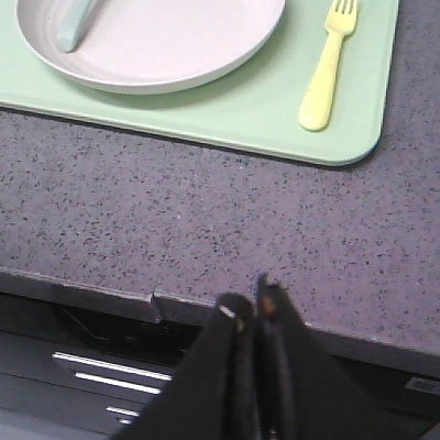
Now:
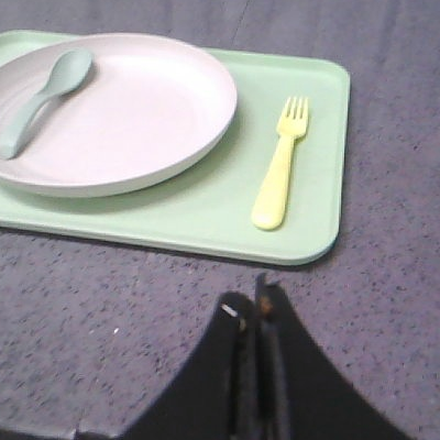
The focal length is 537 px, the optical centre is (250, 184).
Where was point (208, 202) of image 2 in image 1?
[257, 101]
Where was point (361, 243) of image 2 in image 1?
[401, 146]
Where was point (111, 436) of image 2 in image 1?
[181, 300]
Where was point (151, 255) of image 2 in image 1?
[205, 151]
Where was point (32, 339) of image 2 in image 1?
[109, 220]
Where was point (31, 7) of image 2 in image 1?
out of view
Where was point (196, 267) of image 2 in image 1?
[246, 163]
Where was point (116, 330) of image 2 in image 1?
[178, 216]
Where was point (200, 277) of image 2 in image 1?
[250, 173]
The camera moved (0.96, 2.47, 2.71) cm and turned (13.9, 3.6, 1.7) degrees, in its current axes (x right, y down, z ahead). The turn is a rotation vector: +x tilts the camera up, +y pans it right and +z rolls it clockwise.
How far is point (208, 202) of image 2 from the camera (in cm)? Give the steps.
Same point in image 1: (257, 101)
Lens distortion: small
Without the rotation = (257, 101) rotated by (-13.9, -3.6, -1.7) degrees = (223, 232)
Disparity in y = 232 − 202 = 30 px
Pixels from centre = 232 − 184 = 48 px
Depth = (focal length × move down − pixels from centre × move ahead) ÷ disparity = (537 × 2.47 − 48 × 2.71) ÷ 30 = (1326.39 − 130.08) ÷ 30 = 1196.31 ÷ 30 = 39.9 cm
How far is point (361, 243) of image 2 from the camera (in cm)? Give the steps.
Same point in image 1: (401, 146)
Lens distortion: small
Without the rotation = (401, 146) rotated by (-13.9, -3.6, -1.7) degrees = (367, 273)
Disparity in y = 273 − 243 = 30 px
Pixels from centre = 273 − 184 = 89 px
Depth = (focal length × move down − pixels from centre × move ahead) ÷ disparity = (537 × 2.47 − 89 × 2.71) ÷ 30 = (1326.39 − 241.19) ÷ 30 = 1085.2 ÷ 30 = 36.2 cm
